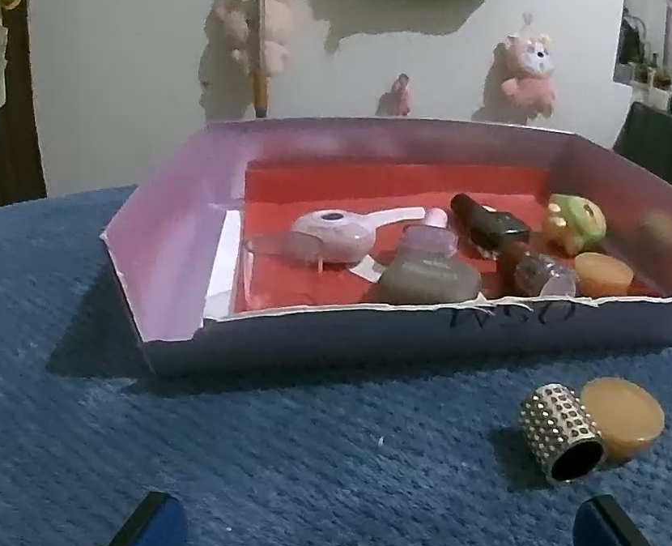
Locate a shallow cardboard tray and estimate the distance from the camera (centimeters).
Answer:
(430, 330), 19.9 centimeters

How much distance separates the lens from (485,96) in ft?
4.50

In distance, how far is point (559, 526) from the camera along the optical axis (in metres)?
0.14

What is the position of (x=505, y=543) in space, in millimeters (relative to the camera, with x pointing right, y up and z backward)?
(53, -84, -135)

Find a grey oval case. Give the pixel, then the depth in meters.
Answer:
[423, 279], 0.244 meters

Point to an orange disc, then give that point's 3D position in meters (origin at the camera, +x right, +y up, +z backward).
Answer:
[601,272], at (0.154, 0.005, -0.263)

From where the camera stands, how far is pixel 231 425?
18.3 centimetres

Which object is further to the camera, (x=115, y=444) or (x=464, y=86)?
(x=464, y=86)

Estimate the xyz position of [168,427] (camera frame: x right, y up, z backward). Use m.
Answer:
(-0.067, -0.058, -0.182)

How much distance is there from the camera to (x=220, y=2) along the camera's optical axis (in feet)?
3.89

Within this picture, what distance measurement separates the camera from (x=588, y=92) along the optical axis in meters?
1.37

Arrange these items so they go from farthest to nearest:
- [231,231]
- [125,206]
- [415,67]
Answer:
[415,67] > [231,231] > [125,206]

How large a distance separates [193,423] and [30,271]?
0.21m

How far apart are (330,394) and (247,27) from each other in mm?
1189

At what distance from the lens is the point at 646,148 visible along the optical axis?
1.32m

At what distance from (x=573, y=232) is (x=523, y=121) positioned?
1.25m

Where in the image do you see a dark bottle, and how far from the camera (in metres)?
[482,223], 0.321 metres

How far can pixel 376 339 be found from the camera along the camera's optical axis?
20.0 cm

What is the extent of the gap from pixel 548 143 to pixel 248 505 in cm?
37.7

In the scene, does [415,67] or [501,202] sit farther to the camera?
[415,67]

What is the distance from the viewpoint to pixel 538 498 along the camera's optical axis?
0.491 feet
